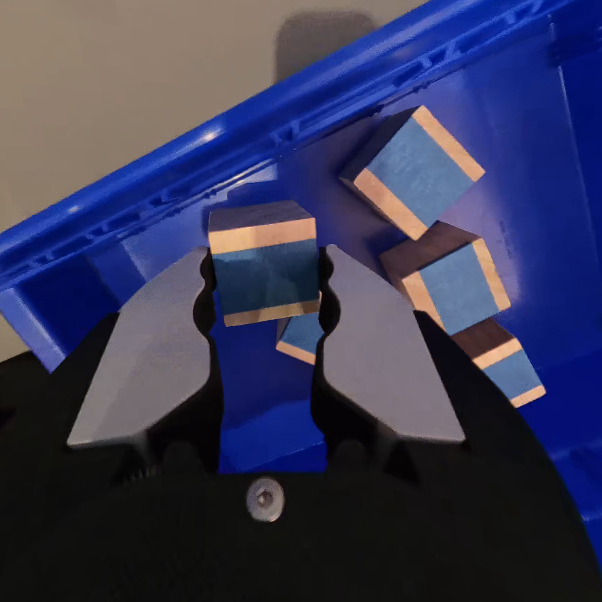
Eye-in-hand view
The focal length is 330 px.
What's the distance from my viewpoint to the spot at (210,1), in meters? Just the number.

0.136

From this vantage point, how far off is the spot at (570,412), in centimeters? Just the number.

20.2

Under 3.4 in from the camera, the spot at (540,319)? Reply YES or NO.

NO

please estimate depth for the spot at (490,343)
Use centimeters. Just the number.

17.7

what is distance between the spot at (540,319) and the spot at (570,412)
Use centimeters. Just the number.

5.1

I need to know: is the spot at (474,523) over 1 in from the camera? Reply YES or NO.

YES

